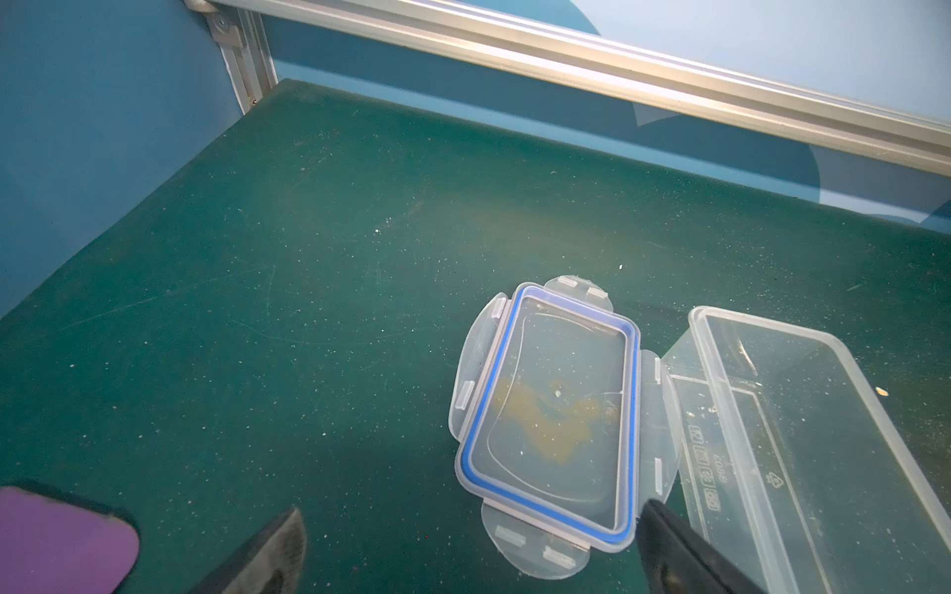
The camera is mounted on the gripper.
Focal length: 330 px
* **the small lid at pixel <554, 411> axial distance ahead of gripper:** 7.9 cm.
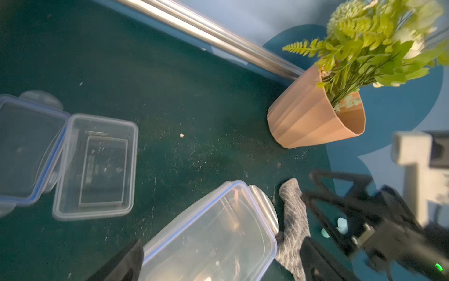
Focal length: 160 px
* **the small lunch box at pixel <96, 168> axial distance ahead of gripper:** 15.2 cm.
